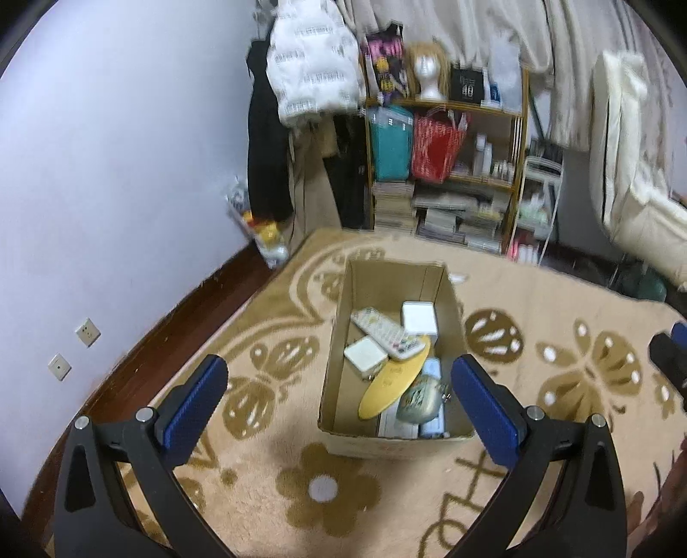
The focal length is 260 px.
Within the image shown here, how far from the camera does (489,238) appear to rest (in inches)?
44.60

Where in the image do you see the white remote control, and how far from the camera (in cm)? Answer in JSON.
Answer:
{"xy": [385, 334], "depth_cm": 35.5}

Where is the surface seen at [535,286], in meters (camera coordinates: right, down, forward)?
(0.421, 0.014, 0.457)

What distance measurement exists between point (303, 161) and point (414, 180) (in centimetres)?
50.7

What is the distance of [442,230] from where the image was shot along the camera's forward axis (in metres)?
1.198

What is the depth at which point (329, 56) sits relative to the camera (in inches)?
25.99

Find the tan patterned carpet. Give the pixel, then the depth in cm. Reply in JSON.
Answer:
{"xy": [558, 309], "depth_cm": 39.9}

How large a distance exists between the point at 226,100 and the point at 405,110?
81.7 cm

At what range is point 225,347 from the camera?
0.429 meters

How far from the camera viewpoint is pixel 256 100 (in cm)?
87.0

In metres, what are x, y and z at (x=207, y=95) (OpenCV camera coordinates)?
(-0.584, -0.818, 0.857)

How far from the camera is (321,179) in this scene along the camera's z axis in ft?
3.709

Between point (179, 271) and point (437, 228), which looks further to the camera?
point (437, 228)

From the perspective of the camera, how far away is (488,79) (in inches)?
28.43

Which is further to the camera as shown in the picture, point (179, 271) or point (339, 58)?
point (179, 271)

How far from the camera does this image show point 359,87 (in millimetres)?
783

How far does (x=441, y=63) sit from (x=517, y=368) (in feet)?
3.652

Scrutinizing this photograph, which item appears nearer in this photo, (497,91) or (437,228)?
(497,91)

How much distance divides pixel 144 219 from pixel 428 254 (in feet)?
3.328
